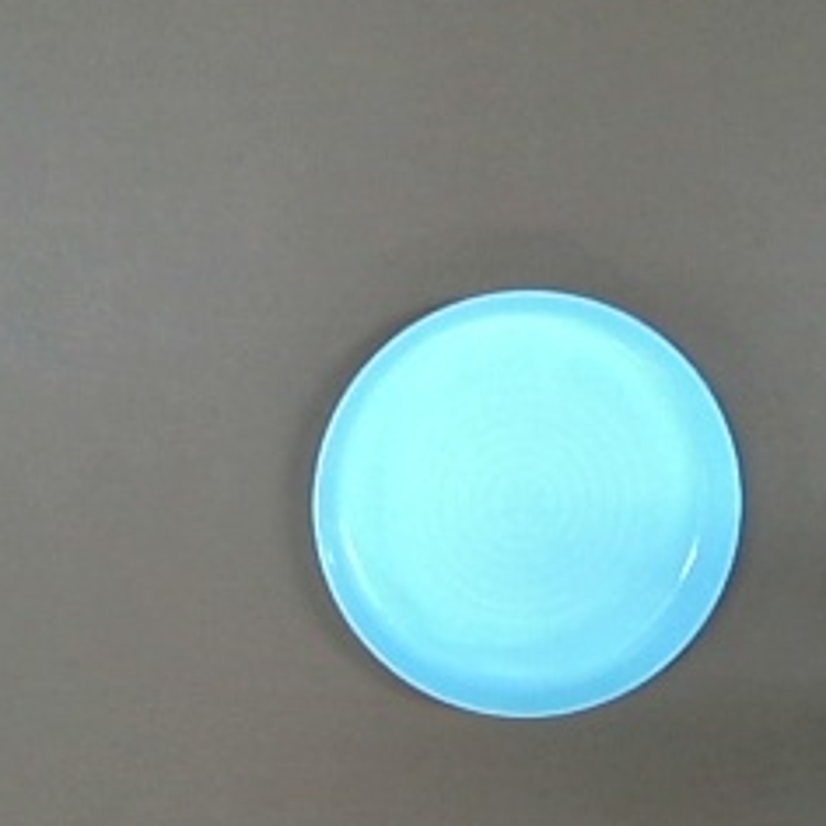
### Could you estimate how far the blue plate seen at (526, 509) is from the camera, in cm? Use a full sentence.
Seen from the camera, the blue plate seen at (526, 509) lies at a depth of 60.4 cm.

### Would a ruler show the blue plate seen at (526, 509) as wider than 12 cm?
yes

